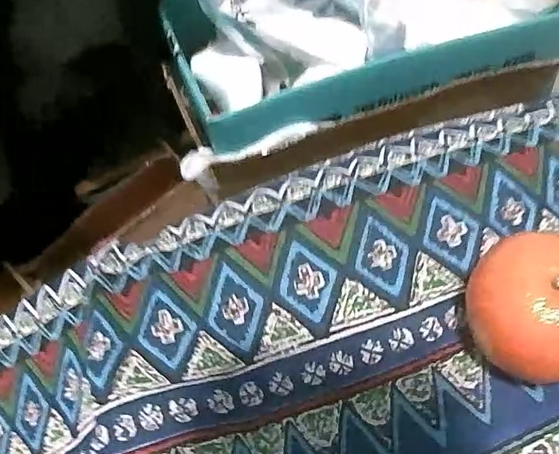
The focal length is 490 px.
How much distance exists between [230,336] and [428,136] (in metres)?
0.149

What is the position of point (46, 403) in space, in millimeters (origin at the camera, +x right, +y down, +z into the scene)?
(-131, 84, 233)

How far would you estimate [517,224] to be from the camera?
0.736 feet

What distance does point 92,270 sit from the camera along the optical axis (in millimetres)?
248

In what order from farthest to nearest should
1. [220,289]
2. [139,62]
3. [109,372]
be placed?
1. [139,62]
2. [220,289]
3. [109,372]

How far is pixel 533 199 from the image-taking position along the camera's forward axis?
227mm

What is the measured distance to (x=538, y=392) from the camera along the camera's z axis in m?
0.183

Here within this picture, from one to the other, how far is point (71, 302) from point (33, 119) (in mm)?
331

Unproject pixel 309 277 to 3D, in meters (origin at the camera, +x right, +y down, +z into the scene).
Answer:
(0.014, 0.023, 0.227)

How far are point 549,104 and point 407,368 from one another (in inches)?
7.20

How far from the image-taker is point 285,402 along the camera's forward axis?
198 millimetres

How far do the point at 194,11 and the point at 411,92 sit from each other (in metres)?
0.240

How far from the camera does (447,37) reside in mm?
393

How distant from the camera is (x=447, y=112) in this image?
16.00 inches

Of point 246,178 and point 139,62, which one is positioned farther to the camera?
point 139,62

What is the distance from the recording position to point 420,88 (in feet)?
1.263

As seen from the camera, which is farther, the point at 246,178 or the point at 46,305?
the point at 246,178

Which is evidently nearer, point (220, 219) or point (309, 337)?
point (309, 337)

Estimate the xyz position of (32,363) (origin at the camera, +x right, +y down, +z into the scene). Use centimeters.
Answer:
(-14.4, 6.5, 24.6)

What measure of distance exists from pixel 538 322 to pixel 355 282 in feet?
0.295

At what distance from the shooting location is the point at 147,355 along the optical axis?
0.212 metres

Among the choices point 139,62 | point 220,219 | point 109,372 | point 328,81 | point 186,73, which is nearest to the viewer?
point 109,372

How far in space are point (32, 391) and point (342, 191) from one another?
19.9cm
